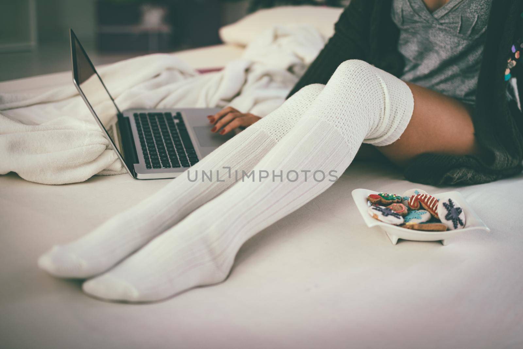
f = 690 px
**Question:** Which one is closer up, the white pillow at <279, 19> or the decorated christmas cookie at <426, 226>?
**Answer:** The decorated christmas cookie

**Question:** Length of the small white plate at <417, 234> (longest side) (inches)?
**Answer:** 8.3 in

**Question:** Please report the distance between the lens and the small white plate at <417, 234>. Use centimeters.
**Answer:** 110.6 cm

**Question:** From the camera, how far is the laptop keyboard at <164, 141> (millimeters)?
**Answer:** 1408 mm

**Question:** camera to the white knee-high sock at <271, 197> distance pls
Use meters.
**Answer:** 1.063 m

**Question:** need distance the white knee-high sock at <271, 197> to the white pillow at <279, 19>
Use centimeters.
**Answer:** 141.6 cm

